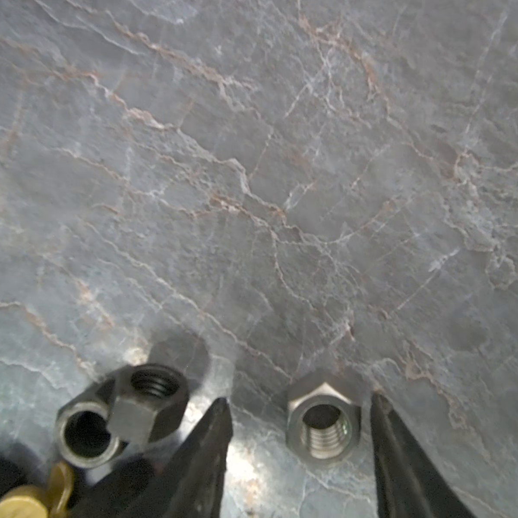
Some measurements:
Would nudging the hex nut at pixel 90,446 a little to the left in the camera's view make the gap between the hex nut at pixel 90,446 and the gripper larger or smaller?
larger
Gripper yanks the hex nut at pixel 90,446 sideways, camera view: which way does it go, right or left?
right
